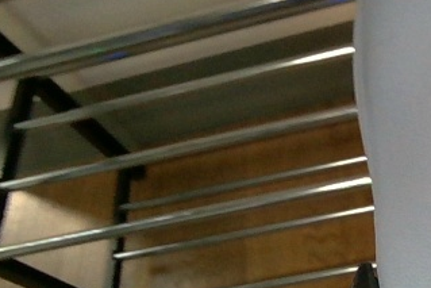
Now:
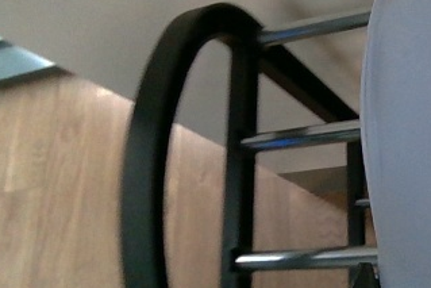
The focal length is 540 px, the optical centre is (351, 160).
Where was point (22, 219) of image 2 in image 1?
out of view
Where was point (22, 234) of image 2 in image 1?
out of view
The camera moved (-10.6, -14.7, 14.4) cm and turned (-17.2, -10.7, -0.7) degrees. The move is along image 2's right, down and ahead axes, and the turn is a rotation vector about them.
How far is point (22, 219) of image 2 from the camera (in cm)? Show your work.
In image 1: out of view, so can't triangulate
Depth ~ 106.7 cm
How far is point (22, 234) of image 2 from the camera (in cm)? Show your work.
In image 1: out of view, so can't triangulate
Depth ~ 105.6 cm
